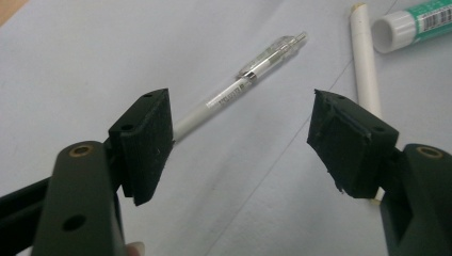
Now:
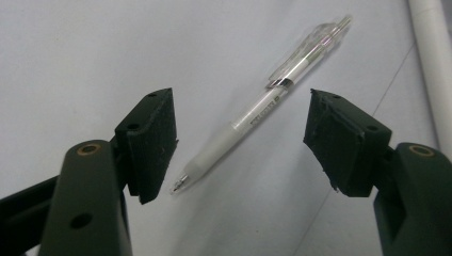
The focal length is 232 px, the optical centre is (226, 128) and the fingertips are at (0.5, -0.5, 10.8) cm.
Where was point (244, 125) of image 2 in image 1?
[214, 103]
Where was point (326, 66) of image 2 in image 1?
[285, 68]
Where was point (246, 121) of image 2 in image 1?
[216, 100]
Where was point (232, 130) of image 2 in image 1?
[205, 106]
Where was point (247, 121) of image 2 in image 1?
[217, 100]
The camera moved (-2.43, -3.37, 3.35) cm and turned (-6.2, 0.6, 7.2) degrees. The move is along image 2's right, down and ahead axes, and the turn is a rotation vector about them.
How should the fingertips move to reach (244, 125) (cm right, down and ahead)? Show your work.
In image 1: (214, 103)
Lens distortion: small
Corrected for the turn = (214, 103) rotated by (6.2, -0.6, -7.2) degrees = (207, 79)
Parallax in y = 79 − 125 = -46 px
Pixels from centre = 79 − 128 = -49 px
Depth = (focal length × move down − pixels from centre × move ahead) ÷ parallax = (232 × (-3.37) − (-49) × 3.35) ÷ (-46) = (-781.84 − (-164.15)) ÷ (-46) = -617.69 ÷ (-46) = 13.4 cm
Right of the camera = (x − centre x) × depth ÷ focal length = (244 − 226) × 13.4 ÷ 232 = 1.0 cm
Down from the camera = (y − centre y) × depth ÷ focal length = (125 − 128) × 13.4 ÷ 232 = -0.2 cm
Offset = (right, down, depth) − fingertips = (1.0, -0.2, 13.4) − (0.5, -0.5, 10.8) = (0.5, 0.3, 2.6) cm
Between the fingers? no
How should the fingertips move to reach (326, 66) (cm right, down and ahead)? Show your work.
In image 1: (285, 68)
Lens distortion: small
Corrected for the turn = (285, 68) rotated by (6.2, -0.6, -7.2) degrees = (275, 33)
Parallax in x = 275 − 326 = -51 px
Pixels from centre = 275 − 226 = 49 px
Depth = (focal length × move right − pixels from centre × move ahead) ÷ parallax = (232 × (-2.43) − 49 × 3.35) ÷ (-51) = (-563.76 − 164.15) ÷ (-51) = -727.91 ÷ (-51) = 14.3 cm
Right of the camera = (x − centre x) × depth ÷ focal length = (326 − 226) × 14.3 ÷ 232 = 6.2 cm
Down from the camera = (y − centre y) × depth ÷ focal length = (66 − 128) × 14.3 ÷ 232 = -3.8 cm
Offset = (right, down, depth) − fingertips = (6.2, -3.8, 14.3) − (0.5, -0.5, 10.8) = (5.7, -3.3, 3.5) cm
Between the fingers? no
